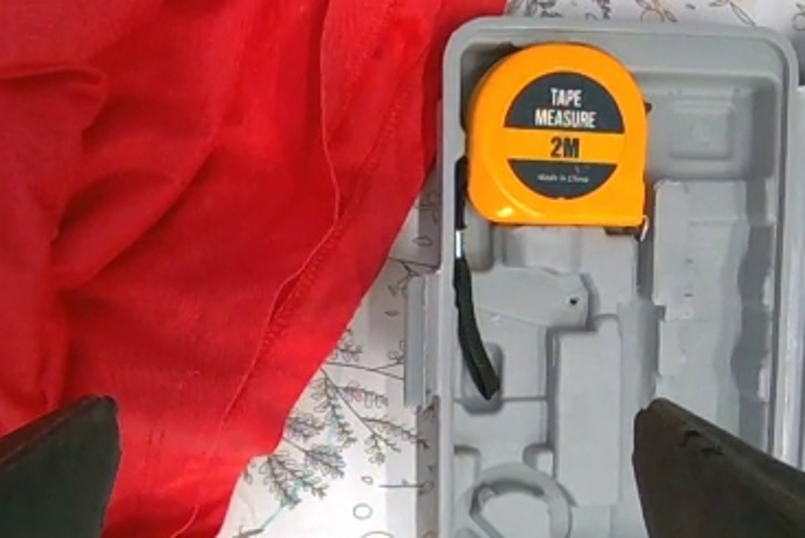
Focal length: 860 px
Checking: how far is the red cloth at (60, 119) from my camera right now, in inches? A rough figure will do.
10 inches
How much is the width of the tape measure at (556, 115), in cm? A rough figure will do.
6 centimeters
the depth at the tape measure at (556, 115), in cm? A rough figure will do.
27 centimeters
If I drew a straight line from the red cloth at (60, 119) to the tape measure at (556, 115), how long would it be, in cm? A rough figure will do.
15 centimeters
